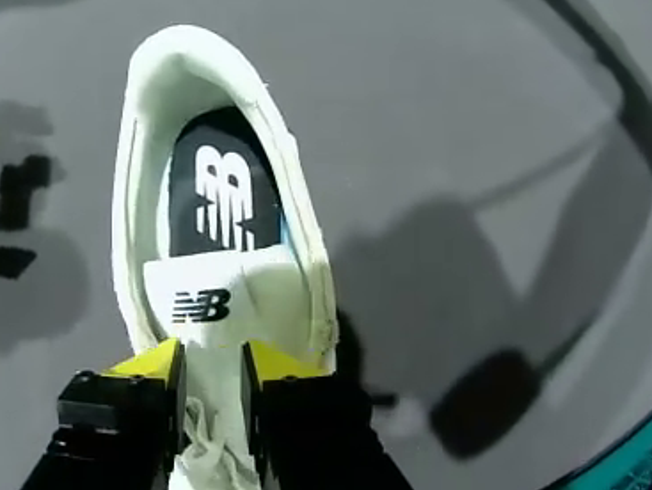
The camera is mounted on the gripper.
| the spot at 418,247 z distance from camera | 9.4 in. |
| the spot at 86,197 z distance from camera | 8.1 in. |
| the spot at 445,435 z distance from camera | 9.2 in. |
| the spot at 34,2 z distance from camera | 8.1 in. |
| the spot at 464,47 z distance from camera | 10.5 in. |
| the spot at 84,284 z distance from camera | 7.9 in. |
